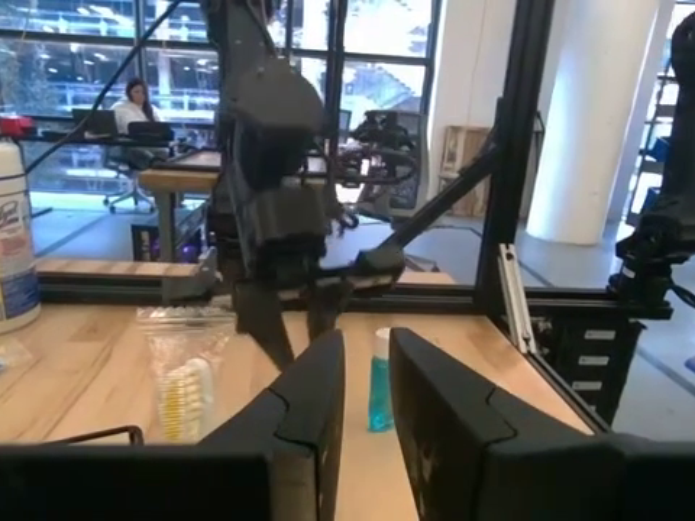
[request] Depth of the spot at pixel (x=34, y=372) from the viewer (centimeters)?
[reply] about 45.4 centimeters
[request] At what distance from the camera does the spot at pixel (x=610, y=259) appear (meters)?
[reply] about 4.146 meters
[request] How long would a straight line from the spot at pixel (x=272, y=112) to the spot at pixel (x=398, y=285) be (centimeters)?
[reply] about 44.0 centimeters
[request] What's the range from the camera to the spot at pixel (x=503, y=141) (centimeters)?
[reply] about 61.3 centimeters
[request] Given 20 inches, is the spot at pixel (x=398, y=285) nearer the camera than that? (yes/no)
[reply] no
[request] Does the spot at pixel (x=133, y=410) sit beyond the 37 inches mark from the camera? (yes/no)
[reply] no
